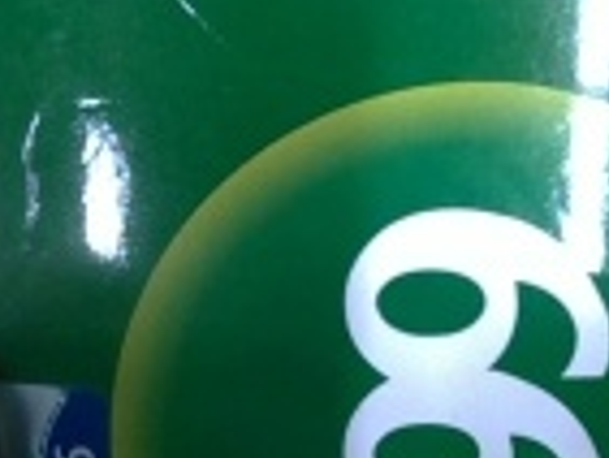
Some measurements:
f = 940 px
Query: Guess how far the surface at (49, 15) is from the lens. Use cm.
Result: 7.1 cm
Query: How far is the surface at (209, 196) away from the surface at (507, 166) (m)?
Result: 0.023 m
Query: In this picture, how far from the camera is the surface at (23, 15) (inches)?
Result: 2.8 in
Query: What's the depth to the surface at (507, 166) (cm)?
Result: 7.1 cm
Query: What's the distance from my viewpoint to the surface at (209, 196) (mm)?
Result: 73 mm
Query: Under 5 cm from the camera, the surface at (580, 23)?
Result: no
